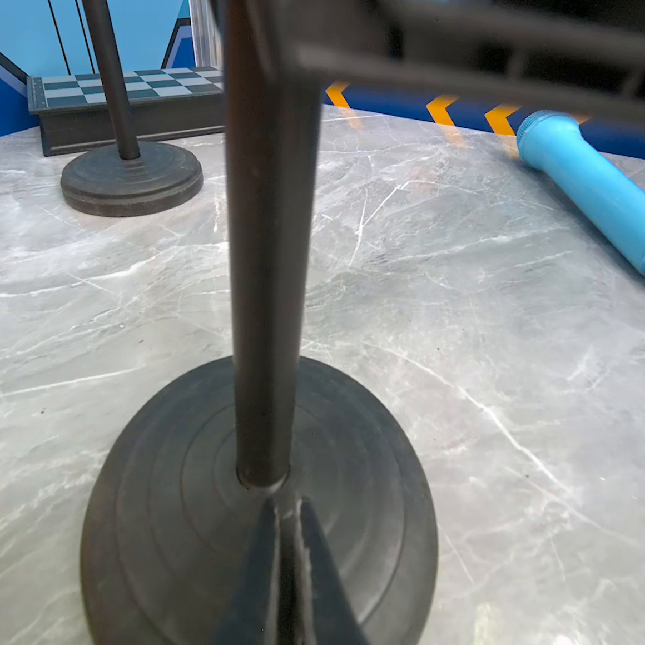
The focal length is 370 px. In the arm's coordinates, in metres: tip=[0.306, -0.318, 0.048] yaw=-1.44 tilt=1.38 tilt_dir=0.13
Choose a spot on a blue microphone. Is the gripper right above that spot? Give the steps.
Blue microphone: pixel (615, 202)
Going straight down, the gripper lands at: (285, 575)
Error right in the image ≈ 0.232 m
Error up in the image ≈ 0.208 m
Image right, in the arm's axes = (cos(yaw), sin(yaw)) = (cos(-1.44), sin(-1.44)) = (0.130, -0.991)
Image up, in the arm's axes = (-sin(yaw), cos(yaw)) = (0.991, 0.130)
Move = error right × image right + error up × image up = 0.232 × (0.130, -0.991) + 0.208 × (0.991, 0.130) = (0.236, -0.203) m
Target = tip + move = (0.306, -0.318) + (0.236, -0.203) = (0.542, -0.521) m
Distance to move = √(0.236² + (-0.203)²) = 0.311 m
Lined up (within 0.02 m)? 0.311 ≥ 0.02, so no
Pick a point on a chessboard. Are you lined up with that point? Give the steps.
Chessboard: pixel (166, 90)
Going straight down, the gripper lands at: (285, 575)
Error right in the image ≈ -0.136 m
Error up in the image ≈ 0.417 m
Image right, in the arm's axes = (cos(yaw), sin(yaw)) = (cos(-1.44), sin(-1.44)) = (0.130, -0.991)
Image up, in the arm's axes = (-sin(yaw), cos(yaw)) = (0.991, 0.130)
Move = error right × image right + error up × image up = -0.136 × (0.130, -0.991) + 0.417 × (0.991, 0.130) = (0.396, 0.189) m
Target = tip + move = (0.306, -0.318) + (0.396, 0.189) = (0.702, -0.129) m
Distance to move = √(0.396² + 0.189²) = 0.439 m
Lined up (within 0.02 m)? 0.439 ≥ 0.02, so no
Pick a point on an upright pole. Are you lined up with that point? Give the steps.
Upright pole: pixel (269, 254)
Going straight down, the gripper lands at: (285, 575)
Error right in the image ≈ -0.005 m
Error up in the image ≈ 0.014 m
Image right, in the arm's axes = (cos(yaw), sin(yaw)) = (cos(-1.44), sin(-1.44)) = (0.130, -0.991)
Image up, in the arm's axes = (-sin(yaw), cos(yaw)) = (0.991, 0.130)
Move = error right × image right + error up × image up = -0.005 × (0.130, -0.991) + 0.014 × (0.991, 0.130) = (0.013, 0.007) m
Target = tip + move = (0.306, -0.318) + (0.013, 0.007) = (0.319, -0.311) m
Distance to move = √(0.013² + 0.007²) = 0.015 m
Lined up (within 0.02 m)? 0.015 < 0.02, so yes
